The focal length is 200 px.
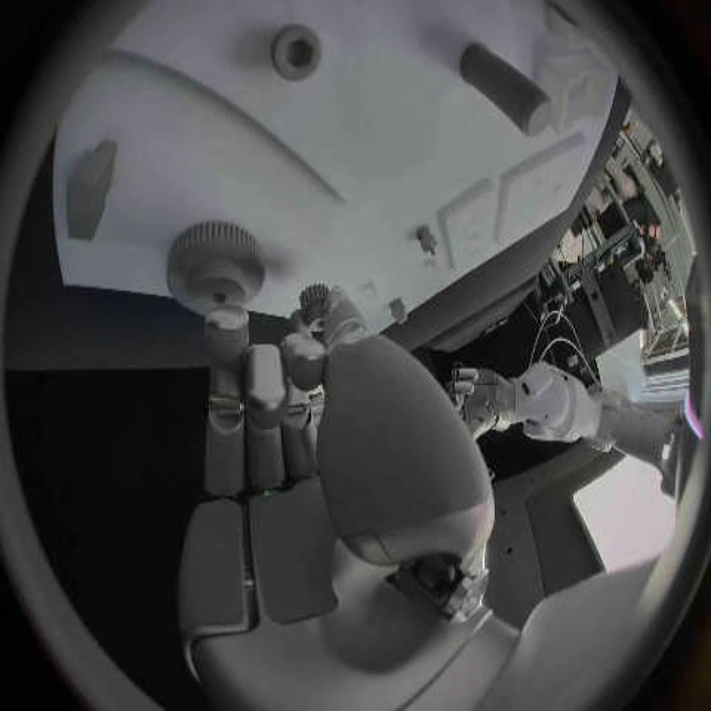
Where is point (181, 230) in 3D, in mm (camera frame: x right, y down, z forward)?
(-86, -51, 73)

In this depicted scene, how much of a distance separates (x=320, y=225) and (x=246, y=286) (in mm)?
55

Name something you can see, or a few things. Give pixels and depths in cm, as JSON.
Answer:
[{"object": "board", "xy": [371, 134], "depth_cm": 6.5}, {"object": "larger toothed wheel", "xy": [214, 259], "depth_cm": 8.6}]

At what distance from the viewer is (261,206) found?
87 mm

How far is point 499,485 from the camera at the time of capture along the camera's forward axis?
214.4cm

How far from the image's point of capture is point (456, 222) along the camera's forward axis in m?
0.14

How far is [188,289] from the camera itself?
0.288 feet

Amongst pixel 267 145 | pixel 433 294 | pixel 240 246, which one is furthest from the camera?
pixel 433 294

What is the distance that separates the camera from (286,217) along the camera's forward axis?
100 millimetres

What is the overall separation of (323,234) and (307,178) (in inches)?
1.53

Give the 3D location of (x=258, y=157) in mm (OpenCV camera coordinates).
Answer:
(-40, -69, 66)

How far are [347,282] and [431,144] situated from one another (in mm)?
120

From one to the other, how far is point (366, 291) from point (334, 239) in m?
0.09

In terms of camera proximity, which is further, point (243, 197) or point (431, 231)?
point (431, 231)

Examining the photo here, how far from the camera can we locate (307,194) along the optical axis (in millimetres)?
93

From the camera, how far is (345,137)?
2.49 inches

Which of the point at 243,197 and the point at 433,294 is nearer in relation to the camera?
the point at 243,197

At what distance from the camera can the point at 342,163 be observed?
74 millimetres
